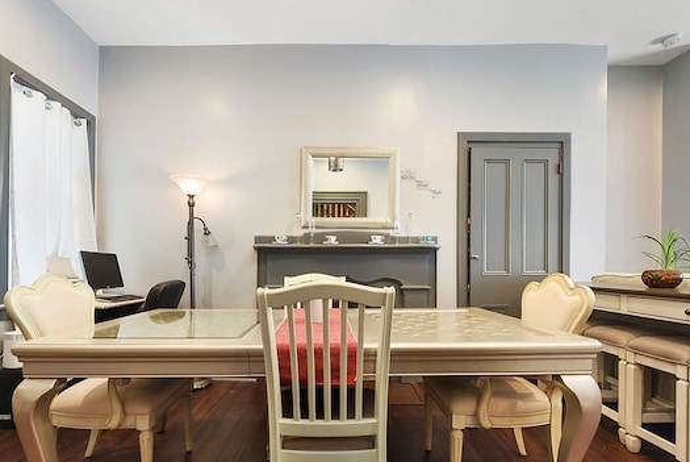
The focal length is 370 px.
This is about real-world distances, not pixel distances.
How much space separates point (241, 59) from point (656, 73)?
434 cm

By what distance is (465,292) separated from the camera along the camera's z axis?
11.8ft

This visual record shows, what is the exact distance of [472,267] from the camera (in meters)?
3.59

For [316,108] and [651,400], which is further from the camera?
[316,108]

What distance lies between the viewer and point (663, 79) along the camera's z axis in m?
4.19

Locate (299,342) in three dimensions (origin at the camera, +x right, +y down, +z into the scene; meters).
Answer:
(-0.16, 0.38, 1.25)

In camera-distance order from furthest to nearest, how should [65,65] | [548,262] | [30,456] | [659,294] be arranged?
1. [548,262]
2. [65,65]
3. [659,294]
4. [30,456]

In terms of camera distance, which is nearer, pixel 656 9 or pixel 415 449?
pixel 415 449

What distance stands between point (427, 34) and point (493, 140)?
1146 mm

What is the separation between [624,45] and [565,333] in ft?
11.9

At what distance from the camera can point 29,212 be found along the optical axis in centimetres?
257

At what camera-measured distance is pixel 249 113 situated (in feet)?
11.7

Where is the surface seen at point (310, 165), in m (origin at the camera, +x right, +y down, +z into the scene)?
(-0.33, -0.62, 3.54)

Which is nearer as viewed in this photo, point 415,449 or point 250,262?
point 415,449

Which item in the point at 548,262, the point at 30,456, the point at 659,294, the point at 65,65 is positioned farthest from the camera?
the point at 548,262

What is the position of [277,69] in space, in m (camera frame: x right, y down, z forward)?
(-0.65, -1.54, 3.60)

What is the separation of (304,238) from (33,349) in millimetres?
2453

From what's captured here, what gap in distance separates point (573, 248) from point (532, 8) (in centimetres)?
213

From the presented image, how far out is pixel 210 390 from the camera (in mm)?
2908

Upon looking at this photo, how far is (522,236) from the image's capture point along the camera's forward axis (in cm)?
367

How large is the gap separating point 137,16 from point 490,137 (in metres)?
3.31

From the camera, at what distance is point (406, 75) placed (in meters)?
3.67

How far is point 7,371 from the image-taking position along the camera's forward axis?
7.01 feet
